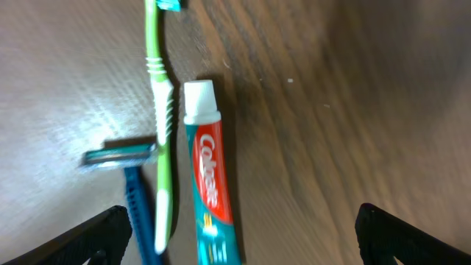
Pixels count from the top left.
**Question:** Check the distance from my fingertips to the toothpaste tube at (218,250). Answer in a sentence.
**Answer:** Distance from the claw tips to the toothpaste tube at (218,250) is estimated at 8.4 cm.

**Question:** Would the tool's pointing direction hit within 3 cm of the green toothbrush at (163,87)? Reply YES or NO.
**Answer:** NO

**Question:** Suppose you drive the end effector forward by 8.5 cm. Would you still come up short of the green toothbrush at (163,87)? Reply YES or NO.
**Answer:** NO

